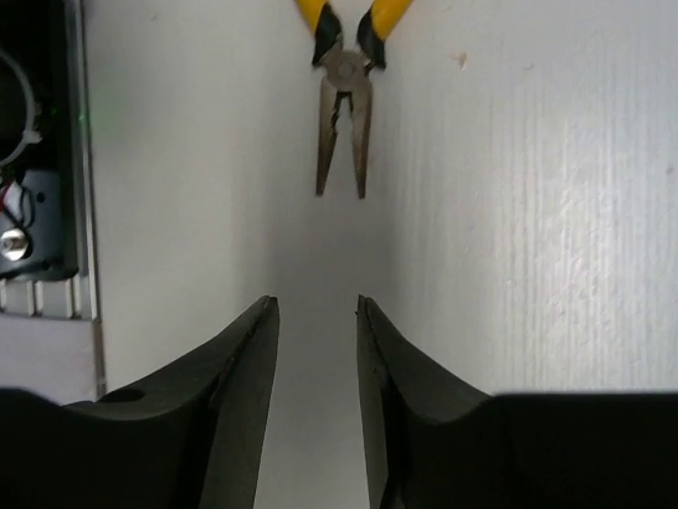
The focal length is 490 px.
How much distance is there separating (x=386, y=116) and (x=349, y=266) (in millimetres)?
76

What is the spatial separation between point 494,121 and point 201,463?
20.3 cm

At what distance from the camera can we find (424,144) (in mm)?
232

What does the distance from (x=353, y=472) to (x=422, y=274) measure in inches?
4.43

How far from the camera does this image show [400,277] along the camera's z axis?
241 mm

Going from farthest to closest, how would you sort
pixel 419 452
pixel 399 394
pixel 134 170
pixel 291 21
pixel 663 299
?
pixel 134 170 > pixel 291 21 > pixel 663 299 > pixel 399 394 > pixel 419 452

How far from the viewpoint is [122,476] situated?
0.048 metres

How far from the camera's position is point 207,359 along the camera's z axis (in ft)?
0.307

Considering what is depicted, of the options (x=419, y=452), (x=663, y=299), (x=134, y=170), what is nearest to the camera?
(x=419, y=452)

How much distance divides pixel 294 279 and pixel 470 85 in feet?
0.420

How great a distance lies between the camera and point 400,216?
23.8 centimetres

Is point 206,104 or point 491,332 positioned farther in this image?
point 206,104

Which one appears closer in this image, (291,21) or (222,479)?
(222,479)

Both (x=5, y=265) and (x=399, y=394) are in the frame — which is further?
(x=5, y=265)

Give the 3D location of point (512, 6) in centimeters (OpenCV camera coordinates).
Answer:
(7.8, -11.1, 21.7)

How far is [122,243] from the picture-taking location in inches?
11.03

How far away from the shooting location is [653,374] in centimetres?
21.6

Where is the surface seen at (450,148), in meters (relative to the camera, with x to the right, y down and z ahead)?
(0.052, -0.050, 0.229)

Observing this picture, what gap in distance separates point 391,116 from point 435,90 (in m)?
0.023

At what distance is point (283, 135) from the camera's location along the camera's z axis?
0.817ft

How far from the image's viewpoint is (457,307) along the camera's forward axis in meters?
0.235

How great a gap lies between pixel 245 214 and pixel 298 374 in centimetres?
9.0

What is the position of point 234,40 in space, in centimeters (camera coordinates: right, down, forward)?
(-5.5, -11.1, 25.1)
